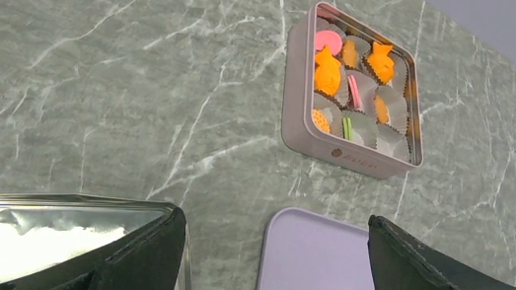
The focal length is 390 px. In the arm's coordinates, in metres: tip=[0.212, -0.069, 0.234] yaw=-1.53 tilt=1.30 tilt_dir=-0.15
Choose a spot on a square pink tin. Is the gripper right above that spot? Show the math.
Square pink tin: pixel (304, 138)
Going straight down, the gripper lands at: (133, 273)
Error right in the image: about 0.153 m
Error up in the image: about 0.157 m
Image right, in the arm's axes = (cos(yaw), sin(yaw)) = (cos(-1.53), sin(-1.53)) = (0.041, -0.999)
Image up, in the arm's axes = (-sin(yaw), cos(yaw)) = (0.999, 0.041)
Move = error right * image right + error up * image up = 0.153 * (0.041, -0.999) + 0.157 * (0.999, 0.041) = (0.163, -0.146) m
Target = tip + move = (0.212, -0.069) + (0.163, -0.146) = (0.375, -0.215) m
Distance to move = sqrt(0.163^2 + (-0.146)^2) = 0.219 m
Lined up (within 0.02 m)? 0.219 >= 0.02, so no
